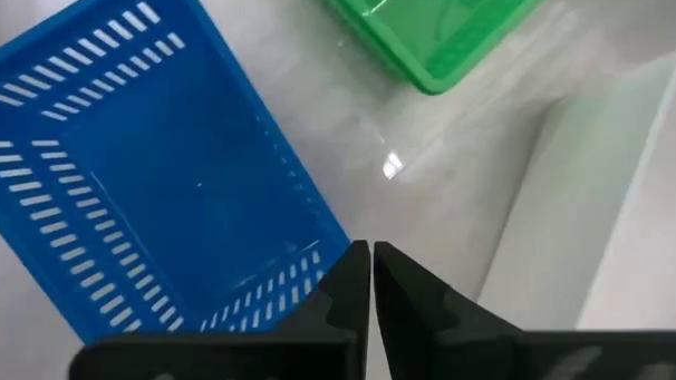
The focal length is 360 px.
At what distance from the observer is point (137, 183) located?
21.1 cm

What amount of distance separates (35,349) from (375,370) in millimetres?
212

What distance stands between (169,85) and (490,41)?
171 millimetres

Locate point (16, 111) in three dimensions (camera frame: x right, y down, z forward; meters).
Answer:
(-0.152, -0.037, 0.169)

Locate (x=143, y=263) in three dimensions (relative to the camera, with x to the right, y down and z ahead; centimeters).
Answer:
(-11.4, 4.3, 21.0)

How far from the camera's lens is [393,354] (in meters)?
0.082

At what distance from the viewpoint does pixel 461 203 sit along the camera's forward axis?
0.738ft

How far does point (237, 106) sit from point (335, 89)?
0.190 feet

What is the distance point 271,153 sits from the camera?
0.702 ft

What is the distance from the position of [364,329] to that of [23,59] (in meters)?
0.175

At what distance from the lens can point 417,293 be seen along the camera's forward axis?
7.1 centimetres

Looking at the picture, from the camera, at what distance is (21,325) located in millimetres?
218

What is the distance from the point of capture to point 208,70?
206 mm

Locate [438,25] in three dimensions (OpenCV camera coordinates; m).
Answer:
(0.059, -0.096, 0.211)

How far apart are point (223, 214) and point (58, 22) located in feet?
0.389

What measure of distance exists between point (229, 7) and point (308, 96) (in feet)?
0.219

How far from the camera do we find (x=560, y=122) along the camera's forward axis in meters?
0.213

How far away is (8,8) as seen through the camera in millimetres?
199
